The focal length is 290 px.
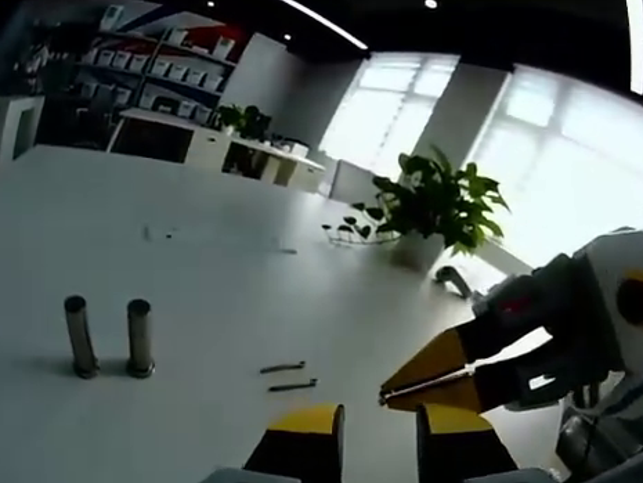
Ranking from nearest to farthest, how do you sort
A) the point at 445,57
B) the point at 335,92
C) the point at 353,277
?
1. the point at 353,277
2. the point at 445,57
3. the point at 335,92

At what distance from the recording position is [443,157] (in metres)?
0.798

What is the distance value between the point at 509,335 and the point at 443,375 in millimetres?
42

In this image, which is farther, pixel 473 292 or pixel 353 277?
pixel 473 292

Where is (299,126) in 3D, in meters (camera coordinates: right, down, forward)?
(-0.448, -2.034, 4.947)

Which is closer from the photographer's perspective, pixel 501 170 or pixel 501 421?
pixel 501 421

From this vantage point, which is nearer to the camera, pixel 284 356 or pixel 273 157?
pixel 284 356

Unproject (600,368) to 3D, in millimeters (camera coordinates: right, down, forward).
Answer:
(155, 68, 96)

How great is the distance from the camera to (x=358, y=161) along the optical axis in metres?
3.708

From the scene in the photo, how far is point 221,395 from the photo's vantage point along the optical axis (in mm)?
217

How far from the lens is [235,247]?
0.501 m

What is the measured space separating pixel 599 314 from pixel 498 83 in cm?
308.2

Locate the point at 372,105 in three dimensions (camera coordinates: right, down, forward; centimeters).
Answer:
(62.5, -187.5, 369.4)

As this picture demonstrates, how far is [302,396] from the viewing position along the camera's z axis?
0.819 feet

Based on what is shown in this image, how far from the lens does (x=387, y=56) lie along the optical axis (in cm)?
364.6

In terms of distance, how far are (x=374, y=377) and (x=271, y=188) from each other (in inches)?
33.87

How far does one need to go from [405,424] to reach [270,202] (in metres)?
0.724

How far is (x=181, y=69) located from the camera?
3.830 metres

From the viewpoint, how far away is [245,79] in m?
4.620

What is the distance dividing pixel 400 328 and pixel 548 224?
2.186m

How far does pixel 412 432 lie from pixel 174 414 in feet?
0.743

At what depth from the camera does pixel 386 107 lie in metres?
3.490

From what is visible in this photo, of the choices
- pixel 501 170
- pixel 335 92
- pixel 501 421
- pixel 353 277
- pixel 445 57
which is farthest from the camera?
pixel 335 92
